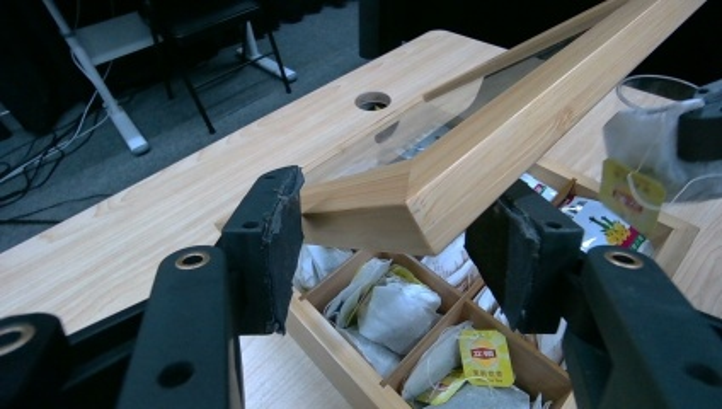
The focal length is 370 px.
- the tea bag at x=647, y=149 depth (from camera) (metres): 0.145
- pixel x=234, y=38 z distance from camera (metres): 2.224
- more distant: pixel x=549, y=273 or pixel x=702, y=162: pixel x=702, y=162
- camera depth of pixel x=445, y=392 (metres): 0.214
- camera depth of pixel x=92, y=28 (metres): 1.560
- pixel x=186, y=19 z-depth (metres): 1.466
